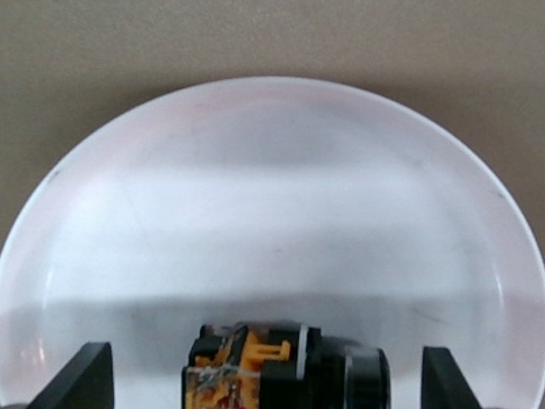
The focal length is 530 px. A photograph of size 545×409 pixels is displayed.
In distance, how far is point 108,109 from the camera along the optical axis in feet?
0.57

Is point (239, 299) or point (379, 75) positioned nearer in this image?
point (379, 75)

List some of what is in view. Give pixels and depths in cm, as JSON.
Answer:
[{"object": "orange switch", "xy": [283, 390], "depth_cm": 17.0}, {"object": "pale pink plate", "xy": [277, 192], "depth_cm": 17.9}]

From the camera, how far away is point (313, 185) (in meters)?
0.18

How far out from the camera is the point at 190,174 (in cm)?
17.8

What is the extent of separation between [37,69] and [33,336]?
9.0cm

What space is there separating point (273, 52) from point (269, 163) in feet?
0.12

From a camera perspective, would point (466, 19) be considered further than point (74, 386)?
Yes

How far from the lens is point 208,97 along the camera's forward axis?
15.7 cm

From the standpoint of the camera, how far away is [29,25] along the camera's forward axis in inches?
6.62

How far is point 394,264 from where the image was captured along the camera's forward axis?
0.612 ft

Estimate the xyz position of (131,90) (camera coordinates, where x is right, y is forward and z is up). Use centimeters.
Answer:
(-4.6, 17.3, 3.8)

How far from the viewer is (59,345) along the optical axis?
0.641 feet

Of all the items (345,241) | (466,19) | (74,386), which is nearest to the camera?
(74,386)

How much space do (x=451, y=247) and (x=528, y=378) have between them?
0.05 metres

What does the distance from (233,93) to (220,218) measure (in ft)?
0.15

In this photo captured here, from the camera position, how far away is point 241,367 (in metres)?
0.17

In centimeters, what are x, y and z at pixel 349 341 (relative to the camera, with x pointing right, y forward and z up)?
(2.9, 19.6, -5.0)
